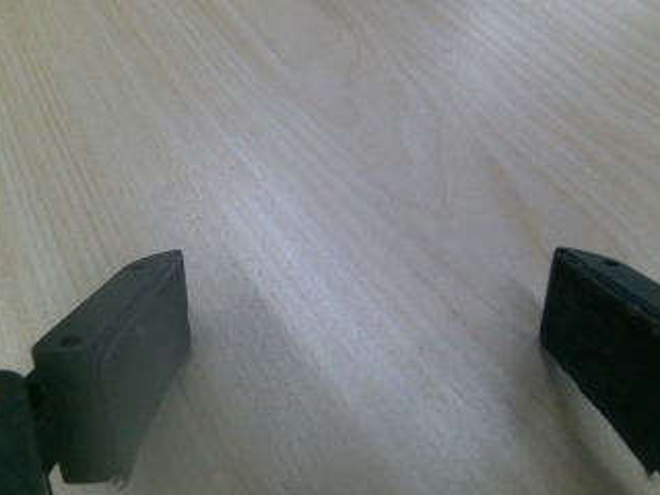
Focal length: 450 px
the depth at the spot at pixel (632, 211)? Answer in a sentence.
The spot at pixel (632, 211) sits 0.117 m from the camera.
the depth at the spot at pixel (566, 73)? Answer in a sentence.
The spot at pixel (566, 73) sits 0.142 m from the camera.
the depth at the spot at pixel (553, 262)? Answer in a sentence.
The spot at pixel (553, 262) sits 0.084 m from the camera.
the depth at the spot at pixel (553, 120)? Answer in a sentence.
The spot at pixel (553, 120) sits 0.132 m from the camera.
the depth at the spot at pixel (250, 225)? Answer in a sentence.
The spot at pixel (250, 225) sits 0.116 m from the camera.
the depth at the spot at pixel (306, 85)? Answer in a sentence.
The spot at pixel (306, 85) sits 0.140 m from the camera.
